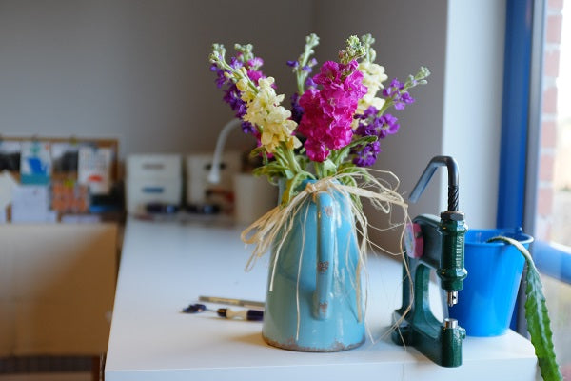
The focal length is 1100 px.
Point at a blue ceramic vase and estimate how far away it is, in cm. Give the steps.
Location: (315, 279)
Edges: (307, 350), (326, 191)
Span in the image = √((326 − 307)² + (350 − 191)²) = 160 px
Physical span ≈ 23.3 cm
Depth = focal length × physical span ÷ span in the image = 1100 × 23.3 ÷ 160 = 160.2 cm
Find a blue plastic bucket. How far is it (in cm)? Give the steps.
Location: (489, 282)
Edges: (478, 335), (501, 230)
Span in the image = √((501 − 478)² + (335 − 230)²) = 107 px
Physical span ≈ 16.6 cm
Depth = focal length × physical span ÷ span in the image = 1100 × 16.6 ÷ 107 = 170.7 cm
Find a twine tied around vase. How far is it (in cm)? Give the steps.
Location: (332, 184)
Edges: (243, 241), (401, 197)
Span in the image = √((401 − 243)² + (241 − 197)²) = 164 px
Physical span ≈ 24.1 cm
Depth = focal length × physical span ÷ span in the image = 1100 × 24.1 ÷ 164 = 161.6 cm
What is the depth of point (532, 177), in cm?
209.9
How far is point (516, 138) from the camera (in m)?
2.14
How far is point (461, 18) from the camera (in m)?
2.14
